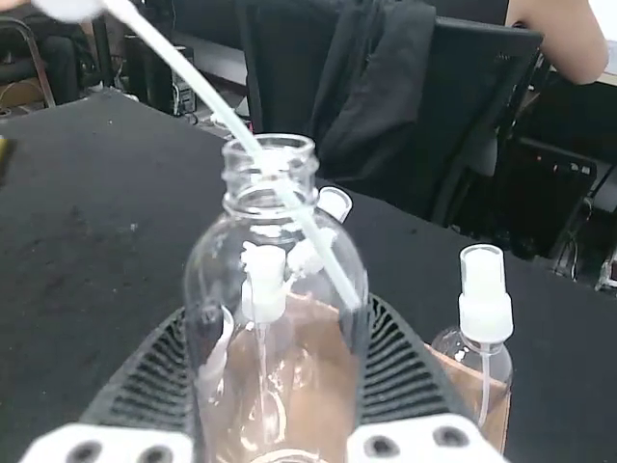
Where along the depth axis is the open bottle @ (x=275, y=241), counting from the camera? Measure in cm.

9.9

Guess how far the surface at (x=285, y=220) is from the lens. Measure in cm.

9.8

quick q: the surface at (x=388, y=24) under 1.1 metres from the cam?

yes

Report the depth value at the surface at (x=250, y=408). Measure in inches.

4.1

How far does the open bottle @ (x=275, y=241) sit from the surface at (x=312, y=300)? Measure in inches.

0.6

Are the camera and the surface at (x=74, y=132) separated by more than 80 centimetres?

no

